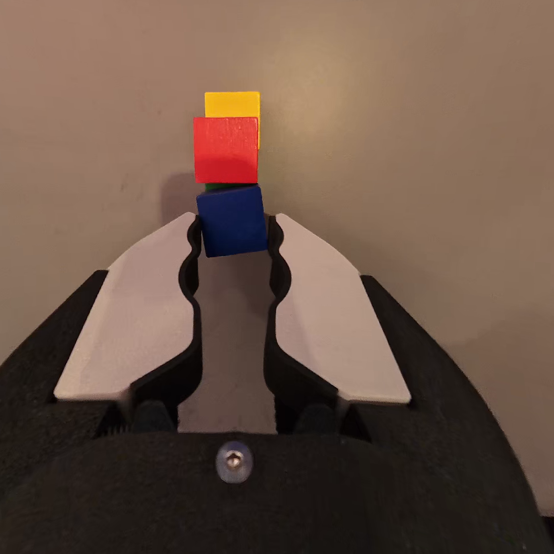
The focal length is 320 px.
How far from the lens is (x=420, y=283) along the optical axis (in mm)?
201

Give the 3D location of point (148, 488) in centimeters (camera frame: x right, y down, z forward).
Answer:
(-1.9, 3.0, 4.8)

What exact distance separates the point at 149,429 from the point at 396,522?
0.129 feet

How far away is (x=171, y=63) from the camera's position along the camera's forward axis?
146 mm

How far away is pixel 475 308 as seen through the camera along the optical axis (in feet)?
0.685

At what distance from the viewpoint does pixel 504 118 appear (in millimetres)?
169

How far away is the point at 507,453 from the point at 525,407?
8.40 inches

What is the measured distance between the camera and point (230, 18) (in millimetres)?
141

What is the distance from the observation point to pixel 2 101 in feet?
0.476

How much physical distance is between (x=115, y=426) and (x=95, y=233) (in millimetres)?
147

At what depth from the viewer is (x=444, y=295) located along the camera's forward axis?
0.671 feet

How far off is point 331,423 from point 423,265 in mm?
156

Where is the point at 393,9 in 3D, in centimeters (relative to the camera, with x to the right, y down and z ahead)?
(5.5, -12.8, 14.6)

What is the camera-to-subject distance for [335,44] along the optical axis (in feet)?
0.490

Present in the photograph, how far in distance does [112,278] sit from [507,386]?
24.5 cm

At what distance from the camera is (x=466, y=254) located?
0.196m

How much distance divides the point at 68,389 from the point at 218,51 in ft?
0.525

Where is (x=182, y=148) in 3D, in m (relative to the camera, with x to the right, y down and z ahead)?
(-0.052, -0.071, 0.162)
